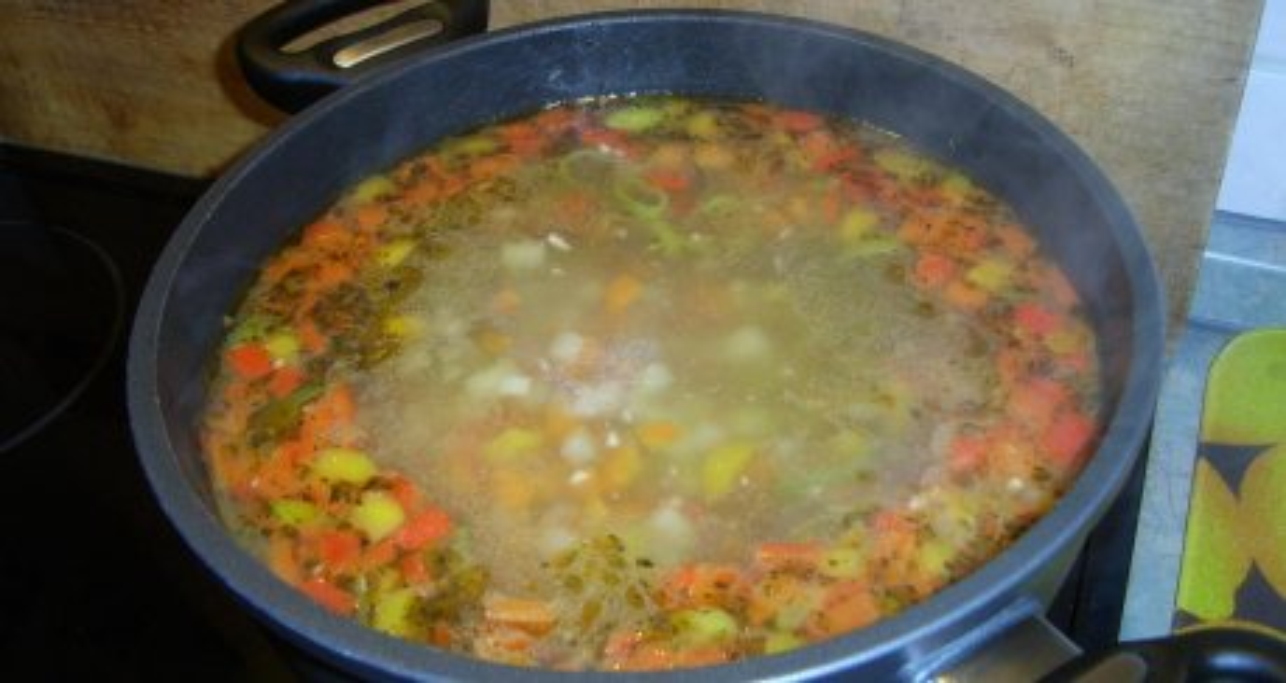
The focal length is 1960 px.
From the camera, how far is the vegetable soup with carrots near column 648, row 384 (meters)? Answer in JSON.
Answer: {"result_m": 0.536}
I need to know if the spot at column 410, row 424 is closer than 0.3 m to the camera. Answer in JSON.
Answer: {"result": false}
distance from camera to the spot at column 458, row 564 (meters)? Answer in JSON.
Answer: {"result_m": 0.498}
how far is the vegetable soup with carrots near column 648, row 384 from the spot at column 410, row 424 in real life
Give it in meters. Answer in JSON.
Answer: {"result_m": 0.066}
